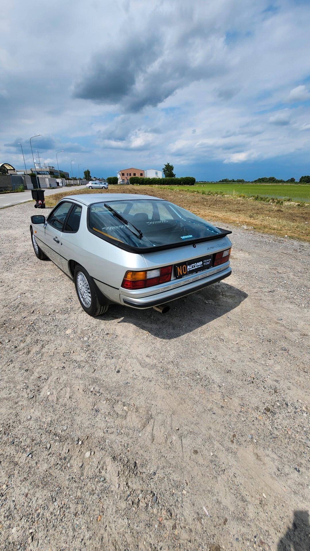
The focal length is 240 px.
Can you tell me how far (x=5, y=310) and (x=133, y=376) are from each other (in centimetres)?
223

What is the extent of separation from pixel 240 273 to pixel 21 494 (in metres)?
4.46

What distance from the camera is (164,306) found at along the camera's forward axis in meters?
2.66

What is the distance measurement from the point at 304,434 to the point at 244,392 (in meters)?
0.49

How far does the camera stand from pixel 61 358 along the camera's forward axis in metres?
2.50

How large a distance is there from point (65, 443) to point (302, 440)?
1734 millimetres

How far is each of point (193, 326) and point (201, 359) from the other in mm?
579

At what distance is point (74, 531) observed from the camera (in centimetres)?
129

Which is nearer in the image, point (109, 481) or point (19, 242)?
point (109, 481)

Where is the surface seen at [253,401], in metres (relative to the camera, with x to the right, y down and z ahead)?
(0.85, 1.09, 2.06)

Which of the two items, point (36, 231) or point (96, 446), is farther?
point (36, 231)

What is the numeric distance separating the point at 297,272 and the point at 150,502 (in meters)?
4.77

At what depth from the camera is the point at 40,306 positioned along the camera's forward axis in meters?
3.48

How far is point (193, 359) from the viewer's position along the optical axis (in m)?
2.52

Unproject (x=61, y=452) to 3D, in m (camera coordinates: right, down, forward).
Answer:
(-0.65, 1.23, 1.66)

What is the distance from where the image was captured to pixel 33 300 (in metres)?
3.64

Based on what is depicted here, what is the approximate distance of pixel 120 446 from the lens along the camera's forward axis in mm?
1701

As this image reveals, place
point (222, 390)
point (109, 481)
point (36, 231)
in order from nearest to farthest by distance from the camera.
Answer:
point (109, 481) → point (222, 390) → point (36, 231)

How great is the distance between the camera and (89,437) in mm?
1755

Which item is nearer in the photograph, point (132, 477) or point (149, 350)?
point (132, 477)

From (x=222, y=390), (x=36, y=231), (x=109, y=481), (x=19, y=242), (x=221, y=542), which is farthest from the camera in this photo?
(x=19, y=242)

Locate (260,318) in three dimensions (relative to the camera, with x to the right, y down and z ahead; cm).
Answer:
(144, 59, 326)

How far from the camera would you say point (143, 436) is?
69.6 inches
